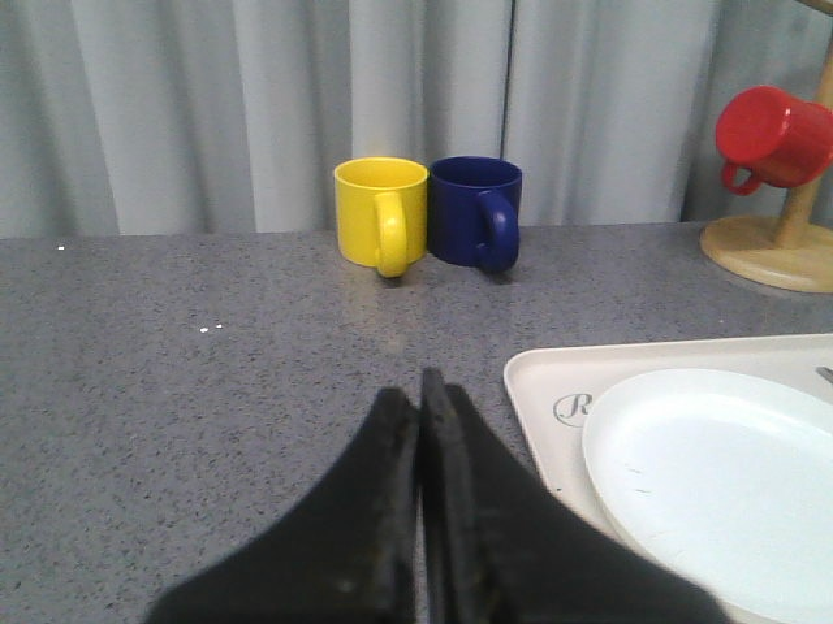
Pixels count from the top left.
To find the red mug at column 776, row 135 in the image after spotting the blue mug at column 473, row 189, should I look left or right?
right
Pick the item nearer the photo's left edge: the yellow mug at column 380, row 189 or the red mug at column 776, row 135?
the yellow mug
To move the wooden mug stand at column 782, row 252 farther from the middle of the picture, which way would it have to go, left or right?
right
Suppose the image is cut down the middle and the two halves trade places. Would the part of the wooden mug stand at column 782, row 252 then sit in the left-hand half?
yes
